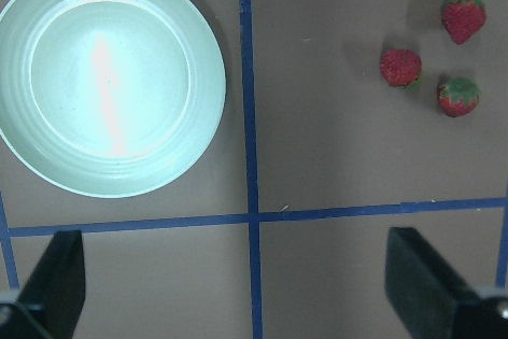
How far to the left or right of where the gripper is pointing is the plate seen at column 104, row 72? 9.7 centimetres left
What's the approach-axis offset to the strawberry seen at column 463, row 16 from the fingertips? About 25.5 centimetres
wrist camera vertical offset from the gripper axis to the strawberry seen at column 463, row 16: 6.7 centimetres up
